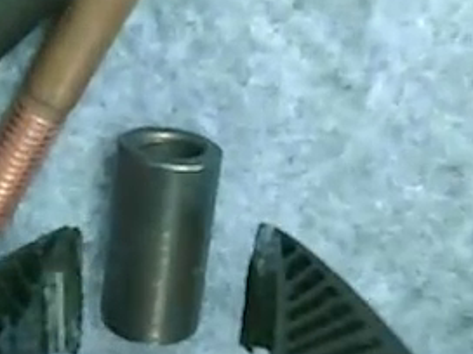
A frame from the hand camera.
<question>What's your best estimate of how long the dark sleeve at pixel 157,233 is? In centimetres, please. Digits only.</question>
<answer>3.7</answer>
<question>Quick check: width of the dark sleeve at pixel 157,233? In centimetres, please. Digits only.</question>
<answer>1.7</answer>
